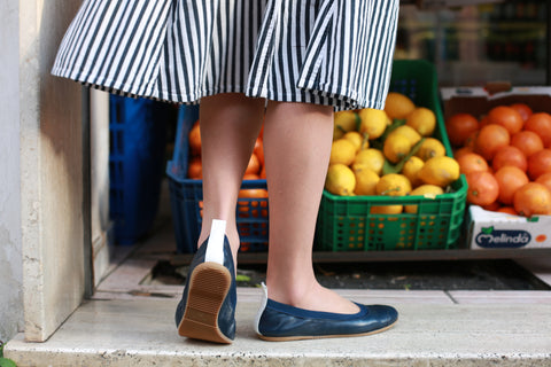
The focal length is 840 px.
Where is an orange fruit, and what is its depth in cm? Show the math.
Pixel: (510, 182)
Opposite edges: (502, 203), (514, 166)
Span in pixels = sqrt((514 - 502)**2 + (203 - 166)**2) = 39 px
True span ~ 8.5 cm
Depth = focal length * true span / span in pixels = 840 * 8.5 / 39 = 183.1 cm
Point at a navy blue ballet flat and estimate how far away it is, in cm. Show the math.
Pixel: (319, 321)
Opposite edges: (256, 322), (396, 320)
Span in pixels = sqrt((396 - 256)**2 + (322 - 320)**2) = 140 px
True span ~ 23.3 cm
Depth = focal length * true span / span in pixels = 840 * 23.3 / 140 = 139.8 cm
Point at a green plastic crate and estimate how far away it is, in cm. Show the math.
Pixel: (397, 227)
Opposite edges: (374, 250), (434, 69)
Span in pixels = sqrt((434 - 374)**2 + (250 - 69)**2) = 191 px
True span ~ 40.4 cm
Depth = focal length * true span / span in pixels = 840 * 40.4 / 191 = 177.7 cm
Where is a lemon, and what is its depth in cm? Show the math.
Pixel: (440, 171)
Opposite edges: (419, 174), (458, 168)
Span in pixels = sqrt((458 - 419)**2 + (174 - 168)**2) = 39 px
True span ~ 8.5 cm
Depth = focal length * true span / span in pixels = 840 * 8.5 / 39 = 183.1 cm
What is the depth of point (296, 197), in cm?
135.2
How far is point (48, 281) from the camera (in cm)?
142.7
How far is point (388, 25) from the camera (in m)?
1.385
